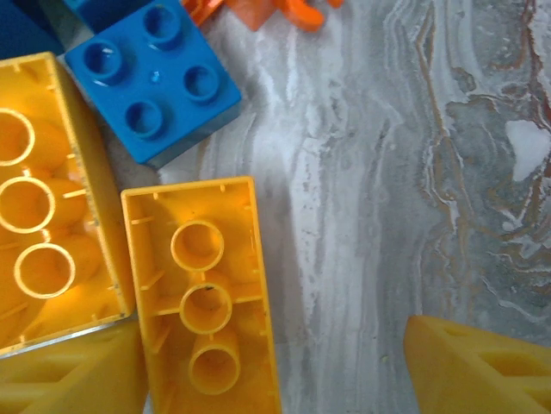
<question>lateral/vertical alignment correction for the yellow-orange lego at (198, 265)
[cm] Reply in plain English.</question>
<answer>The planar move that aligns the end effector with the yellow-orange lego at (198, 265) is 2.1 cm to the left and 2.1 cm up.</answer>
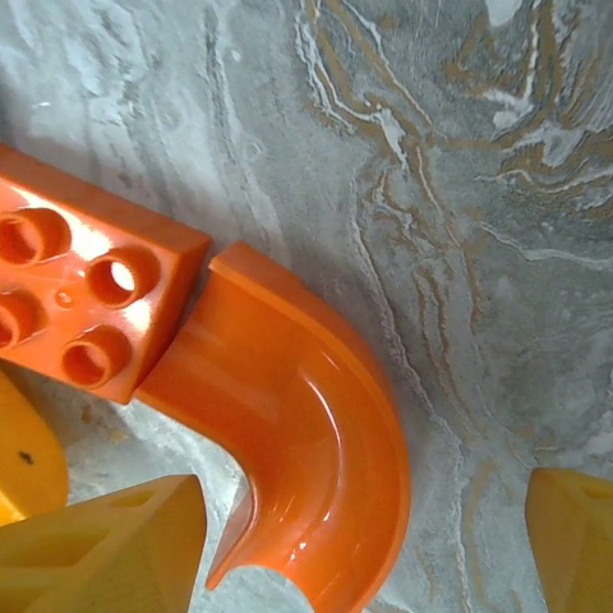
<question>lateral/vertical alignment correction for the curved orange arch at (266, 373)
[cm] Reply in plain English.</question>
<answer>The planar move that aligns the end effector with the curved orange arch at (266, 373) is 2.0 cm to the left and 1.8 cm up.</answer>
